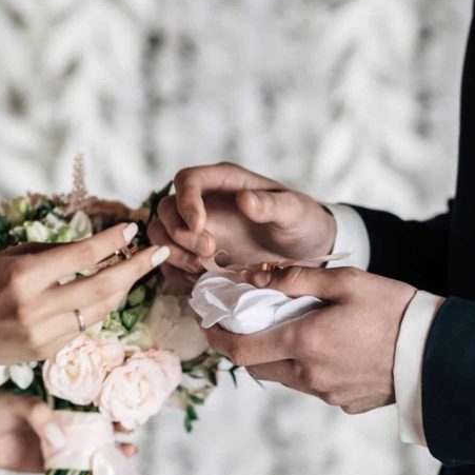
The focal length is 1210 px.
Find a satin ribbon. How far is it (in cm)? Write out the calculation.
Location: (281, 264)
Opposite edges: (203, 268), (351, 253)
Span in pixels = sqrt((351 - 203)^2 + (268 - 253)^2) = 149 px
Actual span ≈ 11.1 cm
Distance from the camera = focal length * actual span / span in pixels = 1210 * 11.1 / 149 = 90.1 cm
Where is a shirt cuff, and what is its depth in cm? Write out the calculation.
Location: (412, 364)
Opposite edges: (406, 442), (418, 291)
Span in pixels = sqrt((418 - 406)^2 + (442 - 291)^2) = 151 px
Actual span ≈ 10.1 cm
Distance from the camera = focal length * actual span / span in pixels = 1210 * 10.1 / 151 = 80.9 cm
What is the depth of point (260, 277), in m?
0.866
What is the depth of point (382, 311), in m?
0.806
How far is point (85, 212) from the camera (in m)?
0.930
